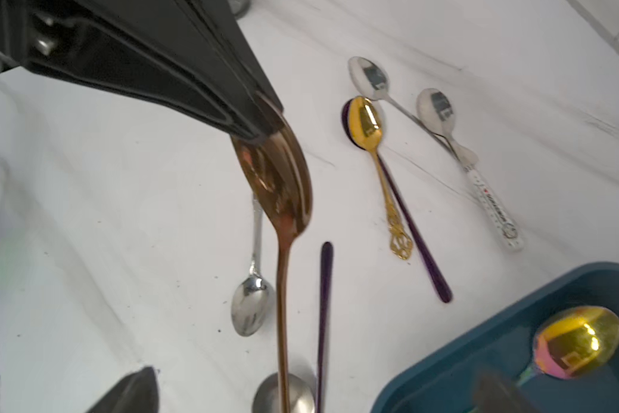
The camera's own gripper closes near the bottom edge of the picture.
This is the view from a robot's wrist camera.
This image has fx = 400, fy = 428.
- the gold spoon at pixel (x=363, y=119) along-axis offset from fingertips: 34 cm.
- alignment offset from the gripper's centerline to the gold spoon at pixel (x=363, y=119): Right: 5 cm, down: 6 cm.
